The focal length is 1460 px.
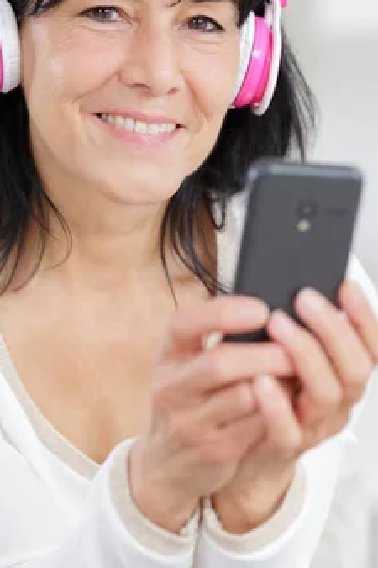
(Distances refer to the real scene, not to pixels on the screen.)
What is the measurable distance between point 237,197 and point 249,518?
1.64 ft

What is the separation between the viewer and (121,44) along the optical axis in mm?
1202

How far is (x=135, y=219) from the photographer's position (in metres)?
1.33

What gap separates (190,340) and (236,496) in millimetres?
159

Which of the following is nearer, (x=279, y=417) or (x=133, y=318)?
(x=279, y=417)

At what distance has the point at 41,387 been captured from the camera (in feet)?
4.25

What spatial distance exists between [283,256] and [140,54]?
0.38m

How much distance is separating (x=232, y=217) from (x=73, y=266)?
18 cm

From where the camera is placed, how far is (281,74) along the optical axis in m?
1.41

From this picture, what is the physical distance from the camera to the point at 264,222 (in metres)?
0.86

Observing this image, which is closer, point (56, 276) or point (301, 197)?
point (301, 197)

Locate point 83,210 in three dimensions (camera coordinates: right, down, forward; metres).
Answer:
(-0.10, -0.07, 1.32)

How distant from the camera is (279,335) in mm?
866

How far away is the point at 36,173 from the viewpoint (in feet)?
4.46

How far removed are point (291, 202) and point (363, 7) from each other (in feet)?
5.97

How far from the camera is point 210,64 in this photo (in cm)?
123

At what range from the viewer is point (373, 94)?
2.87 meters

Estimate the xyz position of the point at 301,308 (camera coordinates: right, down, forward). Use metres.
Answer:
(0.07, 0.01, 0.88)

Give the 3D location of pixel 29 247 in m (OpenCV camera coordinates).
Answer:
(-0.15, -0.03, 1.36)

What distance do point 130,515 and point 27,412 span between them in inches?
11.8

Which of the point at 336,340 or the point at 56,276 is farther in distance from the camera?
the point at 56,276
